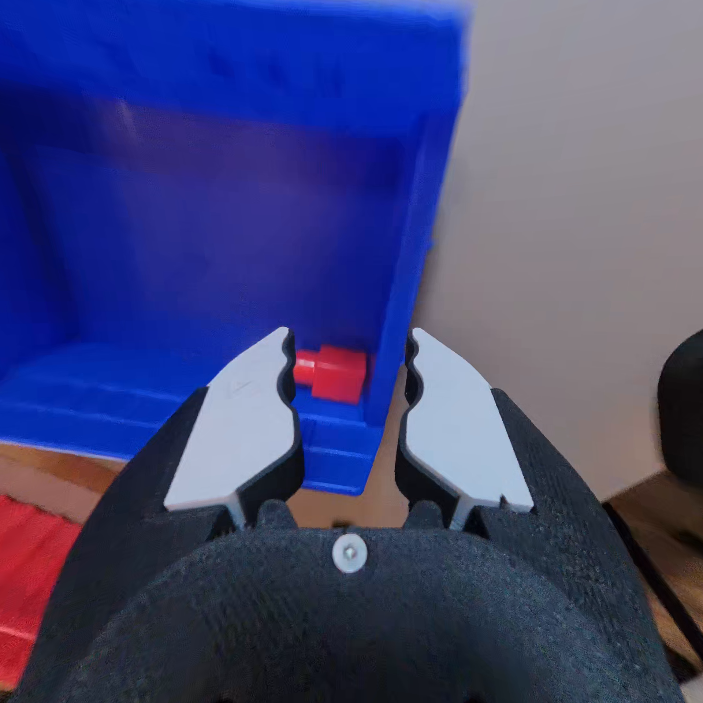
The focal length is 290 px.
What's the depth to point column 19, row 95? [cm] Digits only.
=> 18.1
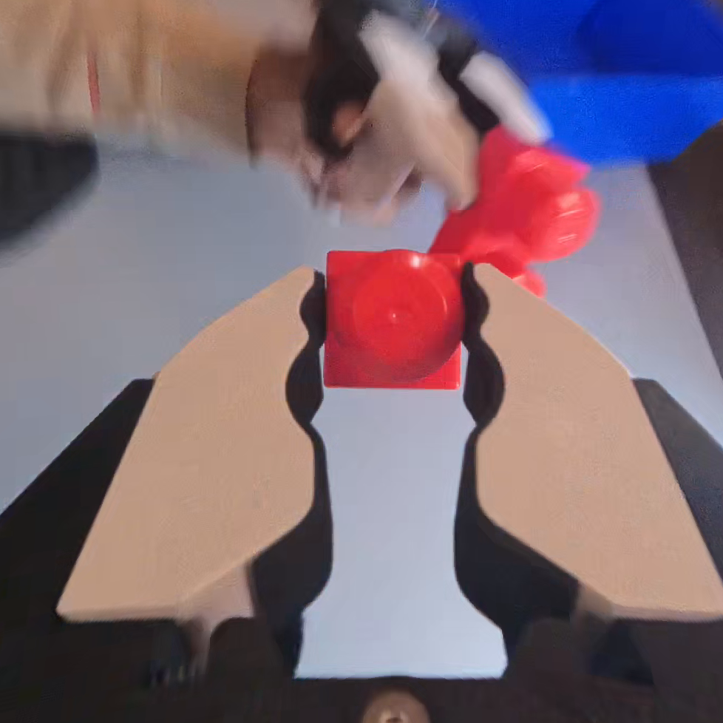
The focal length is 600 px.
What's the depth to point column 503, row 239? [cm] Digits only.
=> 19.0
